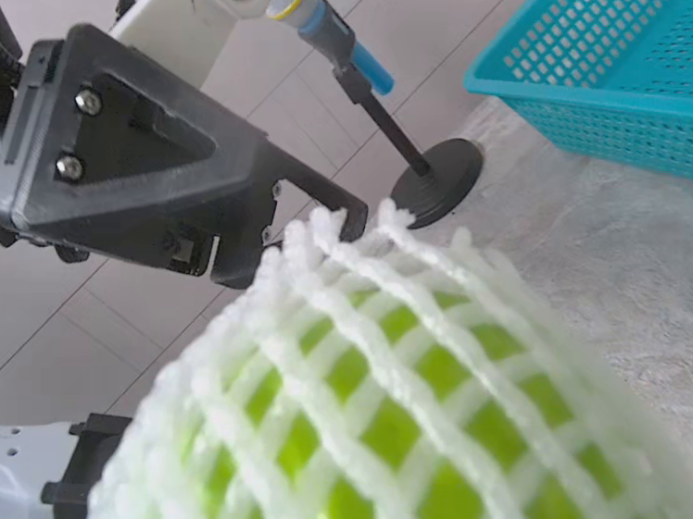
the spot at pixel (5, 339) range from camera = 74.7 centimeters.
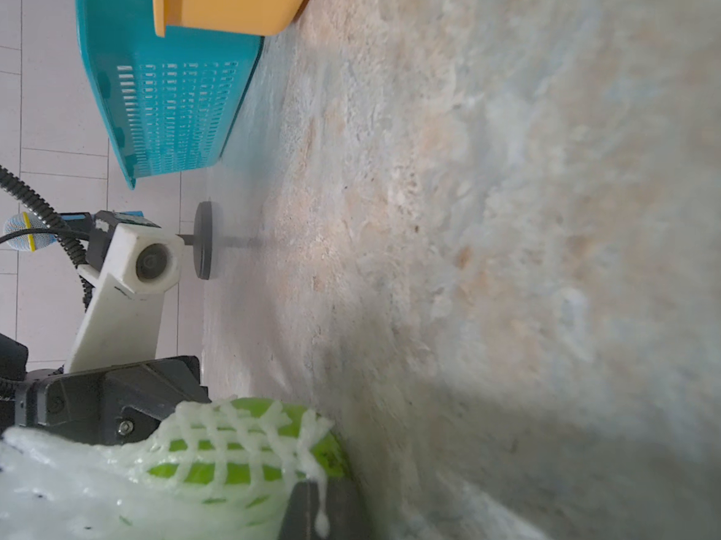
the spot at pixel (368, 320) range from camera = 13.5 centimeters.
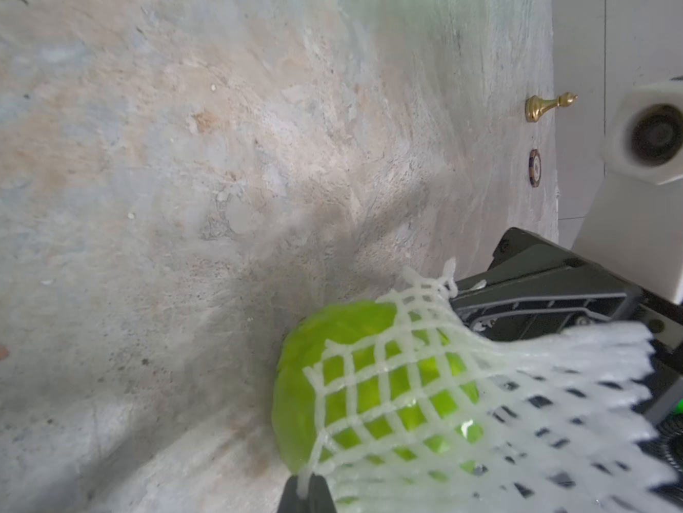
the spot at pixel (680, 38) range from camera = 46.9 centimeters.
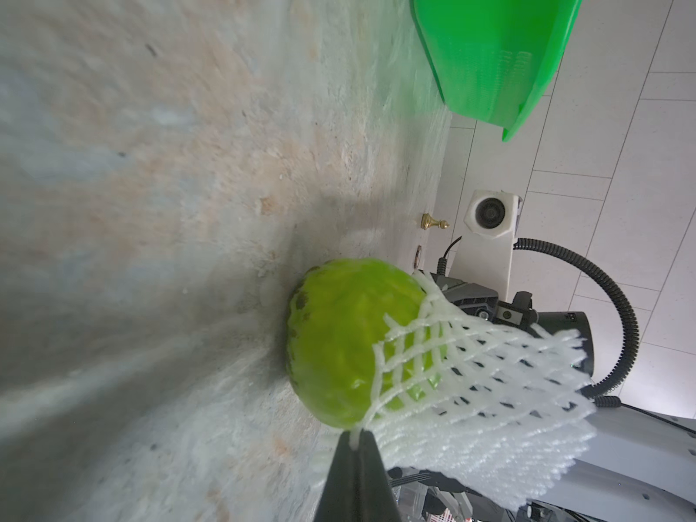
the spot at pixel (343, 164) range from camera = 15.0 centimeters.
